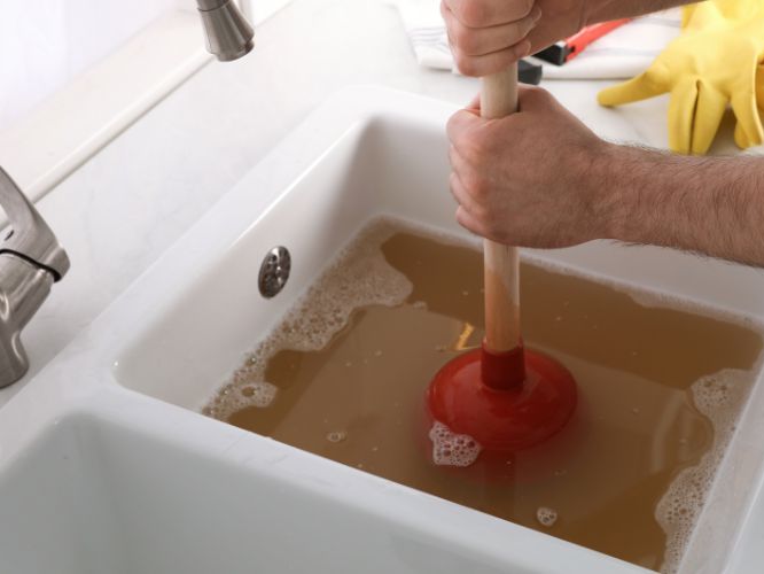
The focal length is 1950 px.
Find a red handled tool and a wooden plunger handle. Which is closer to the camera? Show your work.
Red handled tool: at (578, 41), depth ≈ 167.0 cm
Wooden plunger handle: at (496, 251), depth ≈ 134.6 cm
Comparison: 134.6 < 167.0
Closer: wooden plunger handle
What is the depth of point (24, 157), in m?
1.493
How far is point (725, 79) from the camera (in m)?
1.568
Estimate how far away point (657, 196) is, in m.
1.259
